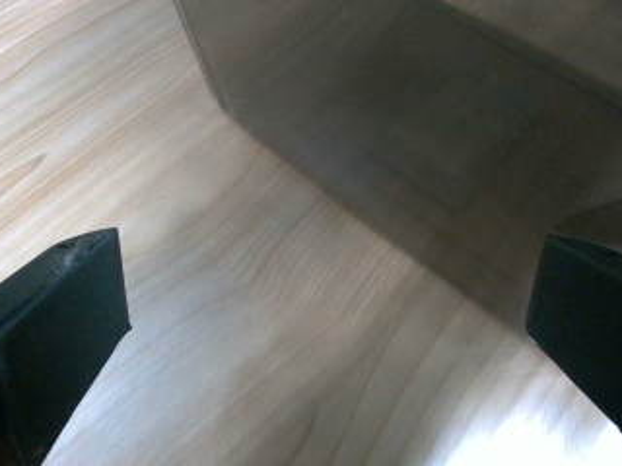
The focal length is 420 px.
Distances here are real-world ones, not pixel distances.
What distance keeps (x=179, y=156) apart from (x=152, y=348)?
3.14 inches

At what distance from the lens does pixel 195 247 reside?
158mm

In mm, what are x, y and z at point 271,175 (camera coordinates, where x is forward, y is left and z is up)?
(172, 17, 23)

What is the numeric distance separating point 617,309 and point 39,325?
92 mm

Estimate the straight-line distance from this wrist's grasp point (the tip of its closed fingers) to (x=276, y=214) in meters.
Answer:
0.06

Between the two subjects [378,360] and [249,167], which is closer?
[378,360]

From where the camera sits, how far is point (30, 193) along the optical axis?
0.549ft

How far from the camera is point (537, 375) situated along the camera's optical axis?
14.1 cm

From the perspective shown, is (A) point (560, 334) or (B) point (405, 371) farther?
(B) point (405, 371)

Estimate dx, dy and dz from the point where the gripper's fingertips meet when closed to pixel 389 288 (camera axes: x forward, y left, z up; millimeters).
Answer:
(39, -25, -12)

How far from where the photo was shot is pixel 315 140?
0.459ft

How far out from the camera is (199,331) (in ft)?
0.48

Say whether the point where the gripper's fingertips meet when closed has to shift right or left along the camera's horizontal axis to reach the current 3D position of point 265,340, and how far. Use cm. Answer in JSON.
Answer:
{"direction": "left", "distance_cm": 1.9}

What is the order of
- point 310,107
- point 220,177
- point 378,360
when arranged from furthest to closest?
1. point 220,177
2. point 378,360
3. point 310,107

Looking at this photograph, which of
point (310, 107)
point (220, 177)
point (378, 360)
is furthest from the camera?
point (220, 177)

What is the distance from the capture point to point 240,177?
172 mm

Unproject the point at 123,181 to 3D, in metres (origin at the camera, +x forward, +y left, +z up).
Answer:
(0.170, 0.078, 0.021)

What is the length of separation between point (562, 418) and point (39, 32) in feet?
0.92

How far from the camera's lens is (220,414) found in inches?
5.30

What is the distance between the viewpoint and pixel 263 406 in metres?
0.14

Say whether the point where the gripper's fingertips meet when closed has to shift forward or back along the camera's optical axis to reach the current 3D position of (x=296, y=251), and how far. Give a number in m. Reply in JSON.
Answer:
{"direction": "forward", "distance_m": 0.044}

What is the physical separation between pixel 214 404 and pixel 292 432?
0.03m

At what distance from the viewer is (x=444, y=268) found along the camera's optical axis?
0.493 feet

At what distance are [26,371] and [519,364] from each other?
141 mm

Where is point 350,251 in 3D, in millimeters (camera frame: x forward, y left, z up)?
(159, -15, -7)

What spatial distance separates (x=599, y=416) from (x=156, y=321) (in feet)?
0.48
